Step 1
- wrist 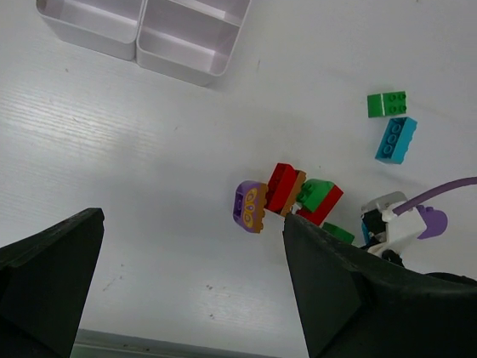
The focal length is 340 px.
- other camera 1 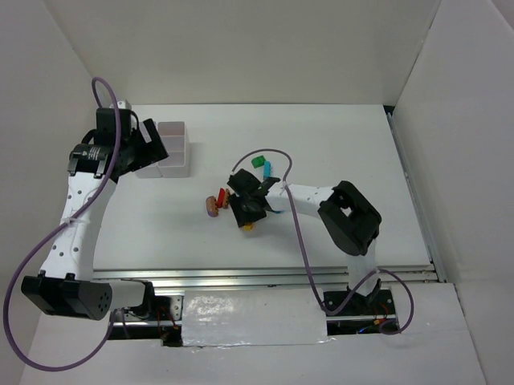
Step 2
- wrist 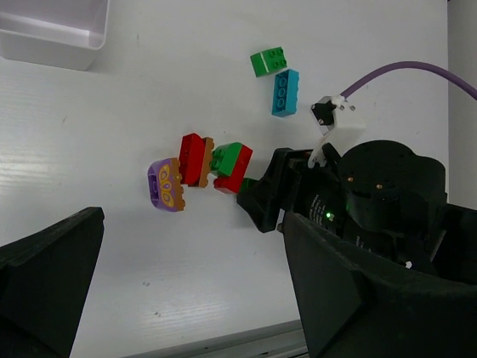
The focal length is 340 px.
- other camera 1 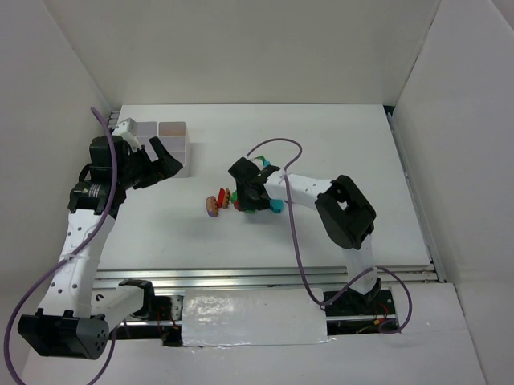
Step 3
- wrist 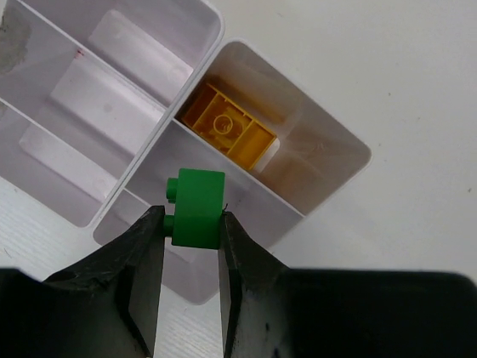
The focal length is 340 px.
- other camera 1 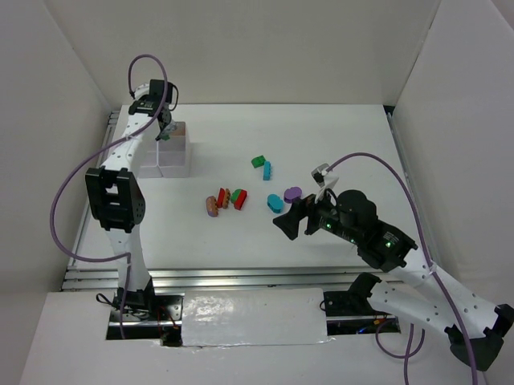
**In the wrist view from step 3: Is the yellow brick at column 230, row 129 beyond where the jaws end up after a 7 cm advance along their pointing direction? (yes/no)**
Yes.

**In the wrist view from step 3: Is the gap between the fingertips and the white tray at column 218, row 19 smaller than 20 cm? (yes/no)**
Yes.

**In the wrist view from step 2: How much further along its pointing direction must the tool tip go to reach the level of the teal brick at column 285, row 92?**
32.6 cm from the fingertips.

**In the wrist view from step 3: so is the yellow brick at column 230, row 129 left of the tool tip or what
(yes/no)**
No.

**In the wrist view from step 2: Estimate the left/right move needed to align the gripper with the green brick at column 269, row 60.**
9.7 cm right to line up with the green brick at column 269, row 60.

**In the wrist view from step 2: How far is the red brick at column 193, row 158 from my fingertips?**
I'd put it at 25.9 cm.

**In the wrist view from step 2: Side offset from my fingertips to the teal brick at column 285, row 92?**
Approximately 12.0 cm right.

